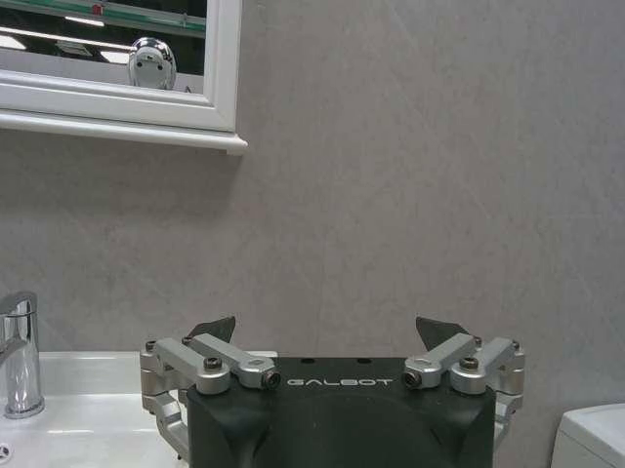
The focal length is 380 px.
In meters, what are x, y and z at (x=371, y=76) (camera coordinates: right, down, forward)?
(0.114, -0.285, 0.666)

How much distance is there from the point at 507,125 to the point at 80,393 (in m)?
0.904

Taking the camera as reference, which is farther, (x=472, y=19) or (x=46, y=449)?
(x=472, y=19)

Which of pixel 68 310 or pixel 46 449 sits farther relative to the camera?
pixel 68 310

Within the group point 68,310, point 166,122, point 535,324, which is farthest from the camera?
point 535,324

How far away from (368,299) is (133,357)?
0.432 m

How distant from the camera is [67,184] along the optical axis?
596 millimetres

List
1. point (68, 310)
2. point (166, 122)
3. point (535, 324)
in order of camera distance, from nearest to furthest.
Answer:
point (166, 122)
point (68, 310)
point (535, 324)

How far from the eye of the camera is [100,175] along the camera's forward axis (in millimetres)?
604

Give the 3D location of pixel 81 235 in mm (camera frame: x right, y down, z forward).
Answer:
(-370, -2, 610)

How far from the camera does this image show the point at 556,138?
74.5 centimetres

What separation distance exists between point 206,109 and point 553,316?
805 millimetres

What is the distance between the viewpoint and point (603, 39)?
0.732 m

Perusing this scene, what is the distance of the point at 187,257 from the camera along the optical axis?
64.9 centimetres

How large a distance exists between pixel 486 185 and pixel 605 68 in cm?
34.3

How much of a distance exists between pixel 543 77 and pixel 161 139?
71.4 cm

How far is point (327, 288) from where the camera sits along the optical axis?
0.704m

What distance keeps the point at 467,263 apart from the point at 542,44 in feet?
1.466

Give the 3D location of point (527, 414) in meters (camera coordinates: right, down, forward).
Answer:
(0.490, 0.398, 0.824)

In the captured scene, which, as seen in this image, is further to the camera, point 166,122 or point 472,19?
point 472,19

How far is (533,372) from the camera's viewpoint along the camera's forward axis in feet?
2.658

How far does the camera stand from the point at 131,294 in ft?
2.093

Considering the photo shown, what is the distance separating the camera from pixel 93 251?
61.6 cm
